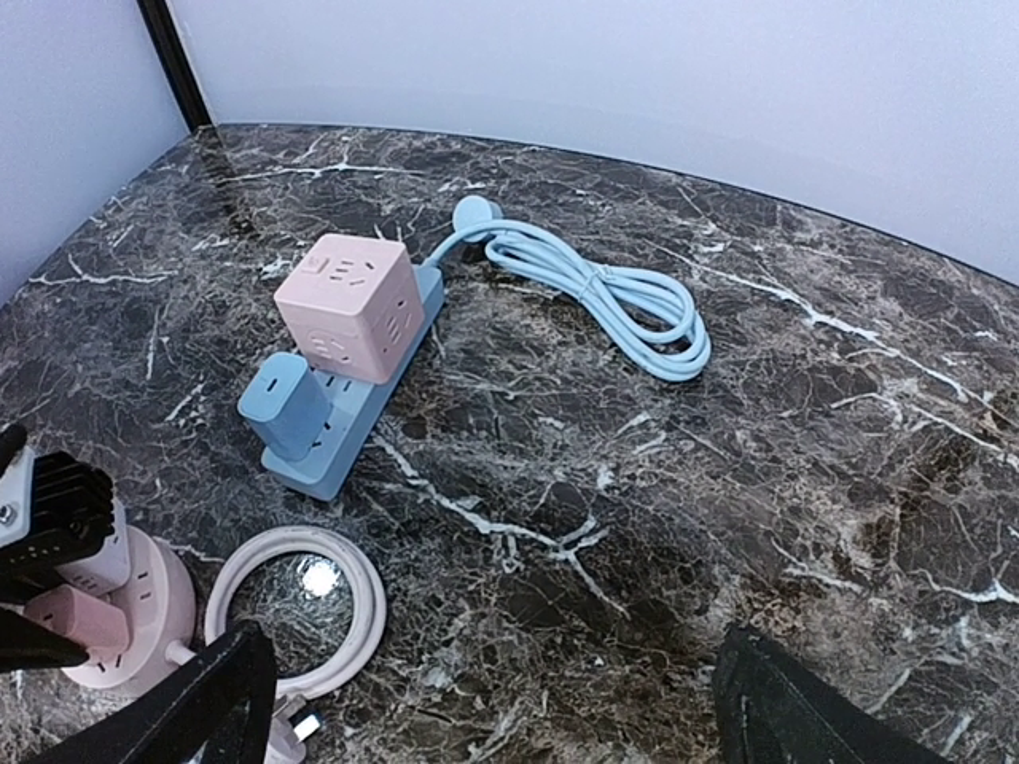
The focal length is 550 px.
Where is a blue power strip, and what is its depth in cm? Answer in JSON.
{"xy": [309, 454], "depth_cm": 28.8}
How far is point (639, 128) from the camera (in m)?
0.483
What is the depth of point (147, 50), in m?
0.592
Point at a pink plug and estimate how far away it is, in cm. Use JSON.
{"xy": [72, 613], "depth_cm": 18.6}
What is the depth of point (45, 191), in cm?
52.8
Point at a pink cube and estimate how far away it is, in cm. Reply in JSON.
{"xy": [347, 303], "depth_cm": 27.1}
